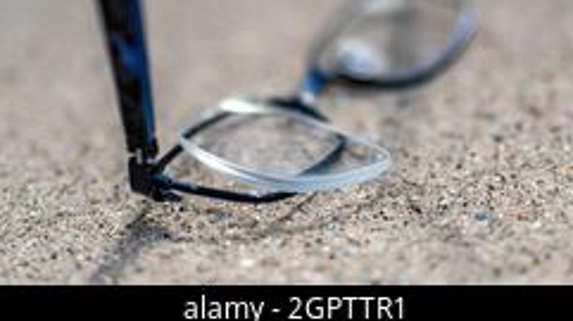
Could you estimate how far the scratched lens at (281,148) is from the camera?

Roughly 36.5 centimetres.

Could you estimate how far the point at (498,53) is from the camera?

Roughly 40.7 centimetres.

Could you estimate how far the point at (393,15) is from the camera?

Roughly 42.6 centimetres.

Could you estimate how far the point at (217,219) is from the camera?

Roughly 34.3 centimetres.

